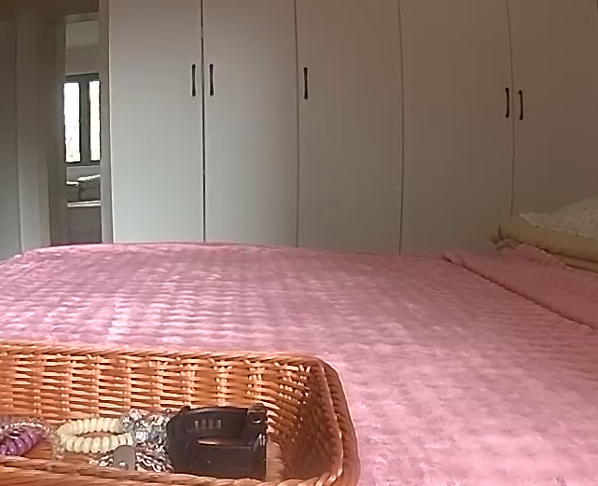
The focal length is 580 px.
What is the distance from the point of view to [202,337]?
63.6 cm

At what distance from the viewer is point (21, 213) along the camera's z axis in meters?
3.790

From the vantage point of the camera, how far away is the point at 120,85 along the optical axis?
6.913 feet

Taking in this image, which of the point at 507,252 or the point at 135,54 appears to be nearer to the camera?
the point at 507,252

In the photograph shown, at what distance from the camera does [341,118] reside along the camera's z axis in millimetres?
2206

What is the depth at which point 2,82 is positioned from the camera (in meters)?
3.644

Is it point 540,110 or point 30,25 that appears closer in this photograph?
point 540,110

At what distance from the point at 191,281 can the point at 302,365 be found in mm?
604

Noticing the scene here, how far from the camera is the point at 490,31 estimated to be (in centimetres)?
220.9

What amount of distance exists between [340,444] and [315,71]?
6.733 ft

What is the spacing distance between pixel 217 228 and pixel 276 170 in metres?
0.318

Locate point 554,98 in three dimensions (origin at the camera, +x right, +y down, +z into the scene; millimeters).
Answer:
(1105, -658, 2256)

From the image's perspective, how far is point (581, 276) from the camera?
111.9cm

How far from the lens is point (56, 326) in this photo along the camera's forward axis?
2.149 ft

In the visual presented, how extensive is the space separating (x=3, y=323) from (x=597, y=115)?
2457 millimetres

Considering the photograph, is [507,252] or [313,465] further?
[507,252]

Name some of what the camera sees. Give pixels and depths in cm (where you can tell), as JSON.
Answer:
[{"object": "black chunky watch", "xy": [219, 443], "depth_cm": 32.9}, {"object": "purple beaded bracelet", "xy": [14, 438]}, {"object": "cream beaded bracelet", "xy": [98, 438]}]

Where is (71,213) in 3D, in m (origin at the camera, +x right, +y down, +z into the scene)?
(-1.912, -0.302, 4.651)
